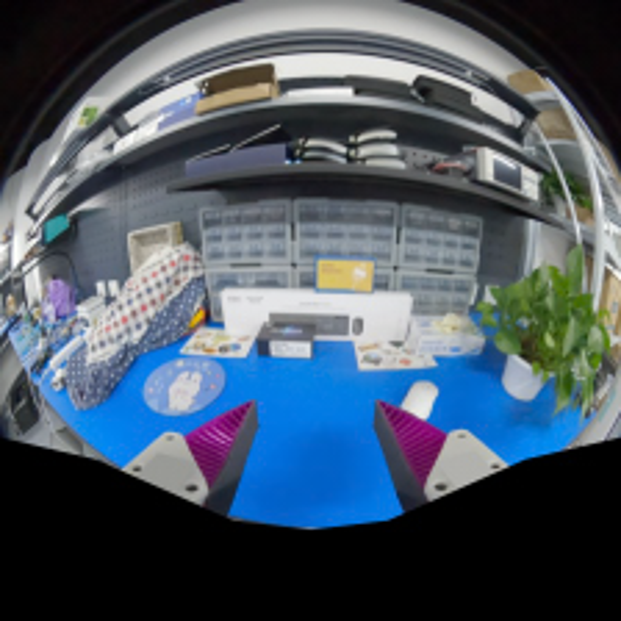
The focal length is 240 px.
How far is the checkered blue-and-white cloth at column 131, row 306 from me, looking through this camera? (in mm) A rough figure will do. Use a full sentence.
Answer: The range from the camera to the checkered blue-and-white cloth at column 131, row 306 is 547mm.
Need to know the nearer one: the yellow label at column 345, row 275 or the spot at column 214, row 322. Use a full sentence.
Answer: Between the yellow label at column 345, row 275 and the spot at column 214, row 322, the one closer to the camera is the yellow label at column 345, row 275.
distance camera the spot at column 239, row 503
(in mm) A rough figure will do. Use a full sentence.
Answer: The camera is separated from the spot at column 239, row 503 by 252mm.
Range to the spot at column 225, row 181? (in mm) A rough figure will do. Use a full sentence.
Answer: From the lens, the spot at column 225, row 181 is about 525mm away.
does the spot at column 433, row 317 sit further than 1400mm away from the lens
Reply YES or NO.
Answer: NO
the camera and the spot at column 264, row 298 more than 500mm apart? Reply YES or NO.
Answer: YES
How far into the scene is the spot at column 317, row 306, counting from the camera? (in mm) A rough figure will do. Use a full sentence.
Answer: The depth of the spot at column 317, row 306 is 641mm.
What distance is the spot at column 361, row 140 from the camera at? (in mm) A rough figure will do. Use a full sentence.
Answer: The spot at column 361, row 140 sits 493mm from the camera.
